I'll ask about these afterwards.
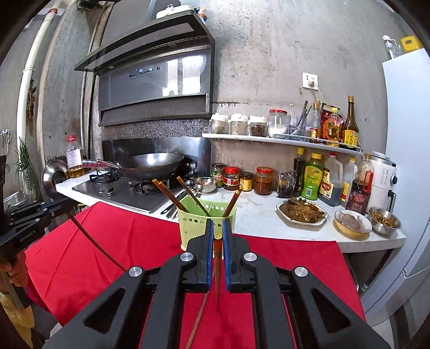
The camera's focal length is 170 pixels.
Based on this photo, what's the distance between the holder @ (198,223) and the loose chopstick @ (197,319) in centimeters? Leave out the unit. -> 22.5
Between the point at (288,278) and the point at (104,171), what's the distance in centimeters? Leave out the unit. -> 140.9
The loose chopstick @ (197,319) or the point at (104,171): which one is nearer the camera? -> loose chopstick @ (197,319)
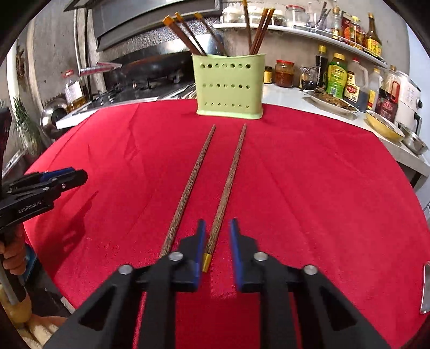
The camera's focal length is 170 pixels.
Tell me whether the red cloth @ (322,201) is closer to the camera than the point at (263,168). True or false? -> True
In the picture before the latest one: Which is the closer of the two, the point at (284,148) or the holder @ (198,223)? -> holder @ (198,223)
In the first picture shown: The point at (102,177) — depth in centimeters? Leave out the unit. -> 88.6
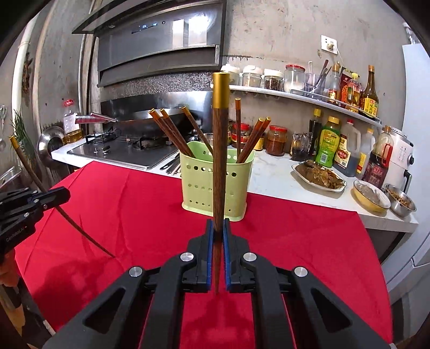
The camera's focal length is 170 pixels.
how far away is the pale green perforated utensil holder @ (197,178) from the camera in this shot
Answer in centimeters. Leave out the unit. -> 31.9
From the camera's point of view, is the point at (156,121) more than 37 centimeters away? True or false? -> False
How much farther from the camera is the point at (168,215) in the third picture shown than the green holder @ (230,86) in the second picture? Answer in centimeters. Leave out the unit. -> 6.8
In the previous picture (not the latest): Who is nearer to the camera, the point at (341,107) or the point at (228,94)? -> point at (228,94)
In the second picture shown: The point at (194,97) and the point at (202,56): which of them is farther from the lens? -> point at (194,97)
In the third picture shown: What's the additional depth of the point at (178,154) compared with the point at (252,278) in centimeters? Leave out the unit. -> 58.6
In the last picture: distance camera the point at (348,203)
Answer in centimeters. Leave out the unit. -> 41.3
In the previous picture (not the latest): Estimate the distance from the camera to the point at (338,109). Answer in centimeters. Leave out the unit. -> 37.2
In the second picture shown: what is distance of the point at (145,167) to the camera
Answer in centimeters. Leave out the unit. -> 21.0
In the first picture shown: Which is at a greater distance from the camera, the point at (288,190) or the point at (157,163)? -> point at (157,163)
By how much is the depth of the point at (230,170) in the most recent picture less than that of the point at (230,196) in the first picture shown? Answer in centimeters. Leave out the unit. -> 51.0
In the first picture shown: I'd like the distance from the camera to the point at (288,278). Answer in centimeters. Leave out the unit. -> 6.7
